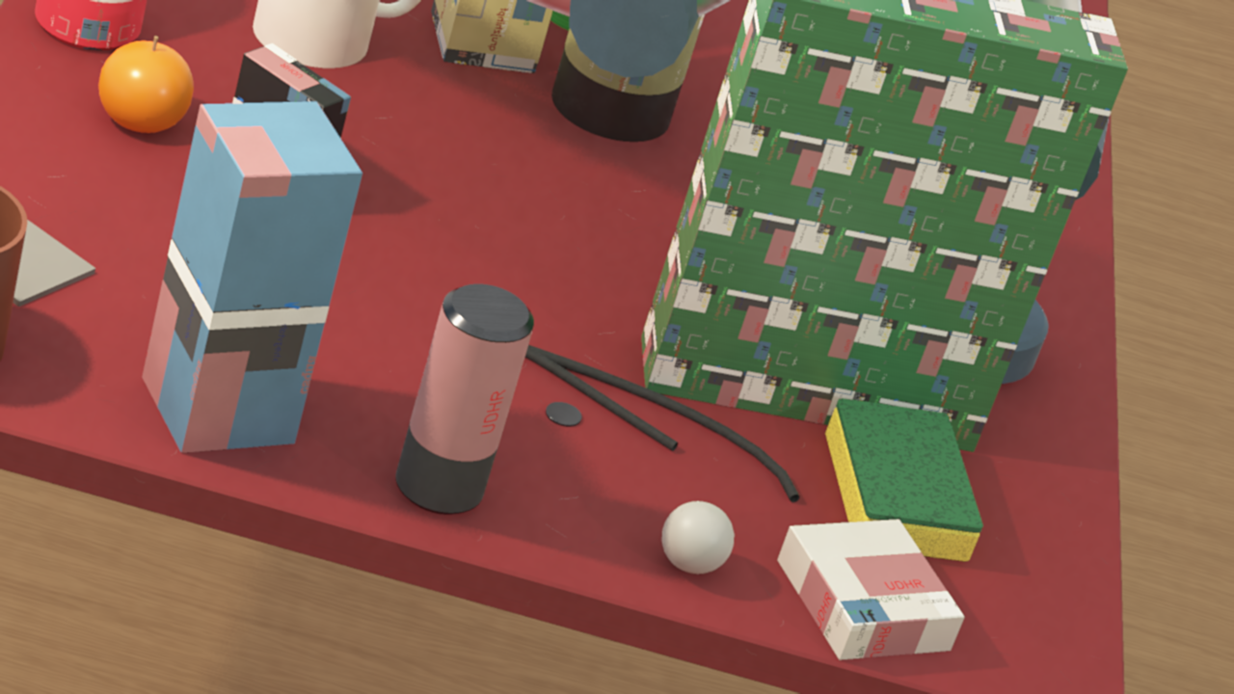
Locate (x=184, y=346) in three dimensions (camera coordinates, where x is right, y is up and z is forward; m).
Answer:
(-0.248, 0.000, 1.826)

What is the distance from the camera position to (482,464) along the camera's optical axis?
6.037ft

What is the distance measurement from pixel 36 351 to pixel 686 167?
551mm

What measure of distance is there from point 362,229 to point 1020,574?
482 mm

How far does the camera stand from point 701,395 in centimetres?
201.5

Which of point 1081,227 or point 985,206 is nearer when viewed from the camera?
point 985,206

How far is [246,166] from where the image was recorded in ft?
5.715

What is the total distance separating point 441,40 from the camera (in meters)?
2.294

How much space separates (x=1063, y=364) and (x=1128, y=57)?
2237mm

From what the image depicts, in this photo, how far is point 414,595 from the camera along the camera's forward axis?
119.03 inches

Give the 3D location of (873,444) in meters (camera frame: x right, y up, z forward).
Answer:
(0.159, -0.061, 1.976)

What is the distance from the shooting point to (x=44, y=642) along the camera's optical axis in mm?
2839

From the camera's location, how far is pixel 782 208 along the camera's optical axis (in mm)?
1935

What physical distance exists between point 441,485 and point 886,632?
27.1 centimetres

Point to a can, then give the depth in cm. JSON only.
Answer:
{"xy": [464, 398], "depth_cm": 180.5}

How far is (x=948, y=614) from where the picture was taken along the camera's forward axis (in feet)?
6.092

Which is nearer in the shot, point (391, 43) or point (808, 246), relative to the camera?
point (808, 246)
